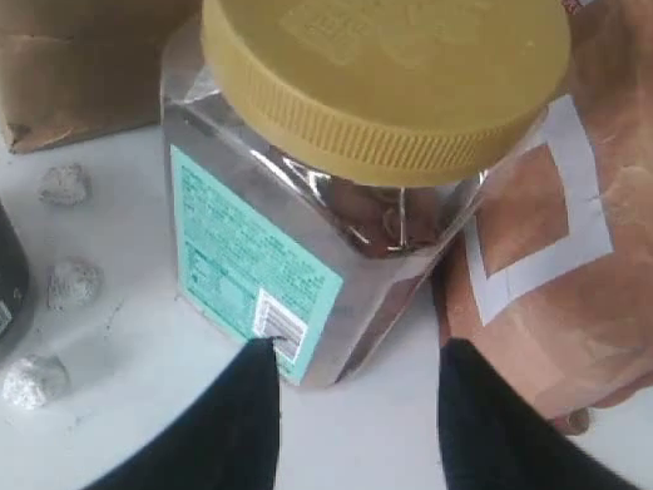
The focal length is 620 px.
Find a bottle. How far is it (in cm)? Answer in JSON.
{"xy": [347, 92], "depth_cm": 13.7}
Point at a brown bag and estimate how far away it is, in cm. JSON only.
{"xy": [63, 29], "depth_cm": 22.3}
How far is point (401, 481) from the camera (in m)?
0.234
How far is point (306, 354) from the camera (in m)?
0.213
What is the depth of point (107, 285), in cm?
25.5
